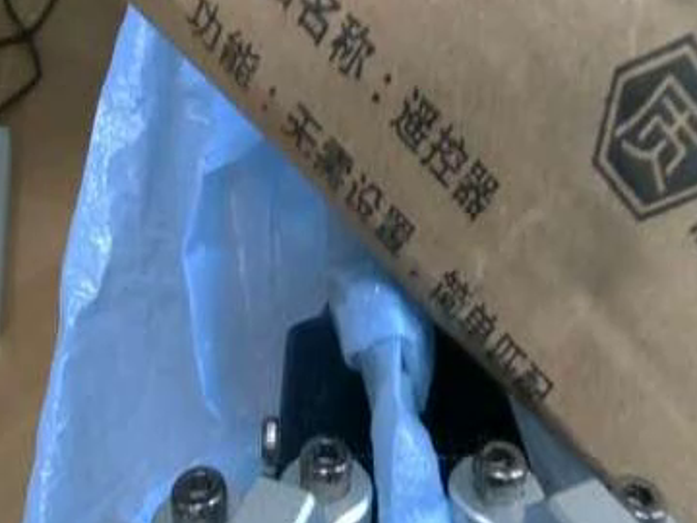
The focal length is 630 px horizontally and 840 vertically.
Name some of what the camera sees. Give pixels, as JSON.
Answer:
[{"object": "cardboard", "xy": [581, 92]}]

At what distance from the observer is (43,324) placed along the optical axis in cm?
87.3

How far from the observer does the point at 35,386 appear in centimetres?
83.2

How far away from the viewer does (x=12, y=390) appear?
2.699ft

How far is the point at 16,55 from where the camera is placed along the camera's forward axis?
103.7 centimetres

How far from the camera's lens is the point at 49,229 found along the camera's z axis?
93.9cm

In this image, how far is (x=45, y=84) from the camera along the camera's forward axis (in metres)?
1.037

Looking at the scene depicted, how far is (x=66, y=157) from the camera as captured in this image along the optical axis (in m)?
0.998
